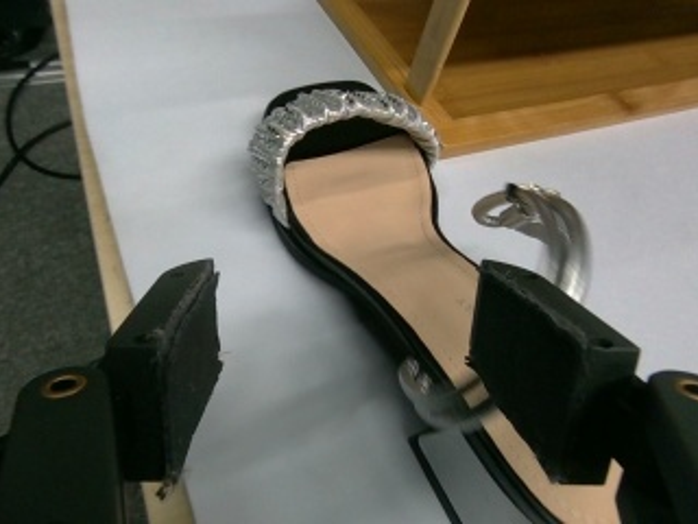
Guess how far the point at (x=20, y=210) is from the lens. 950 millimeters
If I'm looking through this camera, how far away is the point at (x=411, y=409)? 191 millimeters
Depth-wise, the point at (x=46, y=418) or the point at (x=151, y=256): which comes first? the point at (x=46, y=418)
I need to know which of the point at (x=236, y=53) and the point at (x=97, y=145) is farther from the camera. the point at (x=236, y=53)
